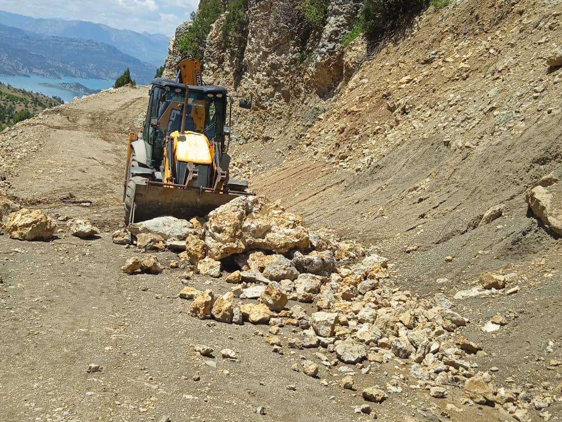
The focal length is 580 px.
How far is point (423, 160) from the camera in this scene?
10.0 metres

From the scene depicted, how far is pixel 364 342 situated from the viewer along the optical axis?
562 centimetres

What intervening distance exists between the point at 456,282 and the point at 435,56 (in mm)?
7332

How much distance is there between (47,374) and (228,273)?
131 inches

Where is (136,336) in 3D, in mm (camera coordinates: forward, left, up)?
(5340, 1359, -1180)

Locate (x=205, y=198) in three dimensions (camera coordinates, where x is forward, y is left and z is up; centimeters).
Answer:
(918, 122, 20)

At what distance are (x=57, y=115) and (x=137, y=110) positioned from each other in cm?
412

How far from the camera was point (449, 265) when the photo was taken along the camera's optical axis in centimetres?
696

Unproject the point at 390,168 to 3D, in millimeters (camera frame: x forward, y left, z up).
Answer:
(10547, -1969, 768)

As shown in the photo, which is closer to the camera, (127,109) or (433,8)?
(433,8)

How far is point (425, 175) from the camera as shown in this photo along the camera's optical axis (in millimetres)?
9562

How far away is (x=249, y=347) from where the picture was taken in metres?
5.40

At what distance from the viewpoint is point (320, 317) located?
19.6 feet

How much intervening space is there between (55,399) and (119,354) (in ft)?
2.92

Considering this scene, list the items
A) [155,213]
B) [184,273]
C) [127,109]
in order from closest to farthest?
[184,273], [155,213], [127,109]

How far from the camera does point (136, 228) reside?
835 cm

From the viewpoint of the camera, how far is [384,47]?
14225 millimetres

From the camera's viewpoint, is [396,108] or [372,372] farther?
[396,108]

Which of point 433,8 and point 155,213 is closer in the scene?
point 155,213

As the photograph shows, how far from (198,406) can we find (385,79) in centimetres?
1056

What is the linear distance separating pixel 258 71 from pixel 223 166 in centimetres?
963

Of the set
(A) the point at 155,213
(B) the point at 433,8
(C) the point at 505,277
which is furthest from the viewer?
(B) the point at 433,8

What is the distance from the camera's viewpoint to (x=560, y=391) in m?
4.56
